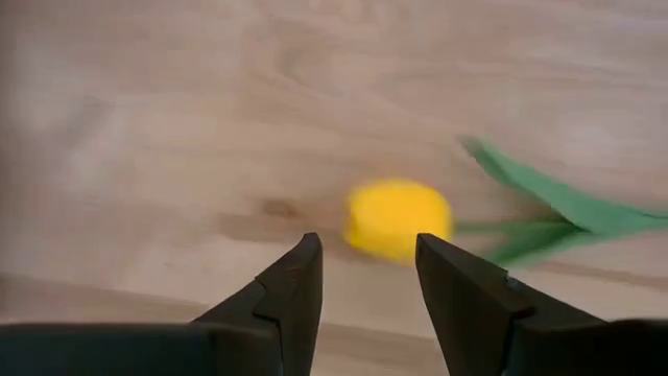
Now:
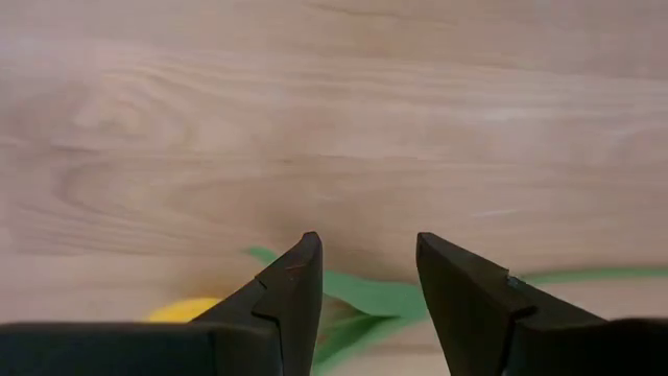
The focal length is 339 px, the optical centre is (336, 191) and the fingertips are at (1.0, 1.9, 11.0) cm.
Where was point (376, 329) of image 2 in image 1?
[564, 241]
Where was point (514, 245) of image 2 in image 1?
out of view
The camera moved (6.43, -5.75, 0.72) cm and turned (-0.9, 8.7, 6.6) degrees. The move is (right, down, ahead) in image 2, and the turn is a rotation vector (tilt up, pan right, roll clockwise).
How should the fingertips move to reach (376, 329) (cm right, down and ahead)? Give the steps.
In image 1: (564, 241)
Lens distortion: small
With the camera's turn undone = (564, 241) rotated by (0.9, -8.7, -6.6) degrees = (499, 210)
Disparity in x = 499 − 376 = 123 px
Pixels from centre = 499 − 336 = 163 px
Depth = (focal length × move right − pixels from centre × move ahead) ÷ disparity = (339 × 6.43 − 163 × 0.72) ÷ 123 = (2179.77 − 117.36) ÷ 123 = 2062.41 ÷ 123 = 16.8 cm
Right of the camera = (x − centre x) × depth ÷ focal length = (376 − 336) × 16.8 ÷ 339 = 2.0 cm
Down from the camera = (y − centre y) × depth ÷ focal length = (329 − 191) × 16.8 ÷ 339 = 6.8 cm
From the fingertips = (right, down, depth) − fingertips = (2.0, 6.8, 16.8) − (1.0, 1.9, 11.0) = (1.0, 4.9, 5.8) cm
Between the fingers? no
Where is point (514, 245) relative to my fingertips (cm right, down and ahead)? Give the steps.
In image 1: out of view, so can't triangulate
Depth by eye ≈ 17.3 cm
Right of the camera = (x − centre x) × depth ÷ focal length = (514 − 336) × 17.3 ÷ 339 = 9.1 cm
Down from the camera = (y − centre y) × depth ÷ focal length = (245 − 191) × 17.3 ÷ 339 = 2.8 cm
From the fingertips = (right, down, depth) − fingertips = (9.1, 2.8, 17.3) − (1.0, 1.9, 11.0) = (8.1, 0.9, 6.3) cm
Between the fingers? no
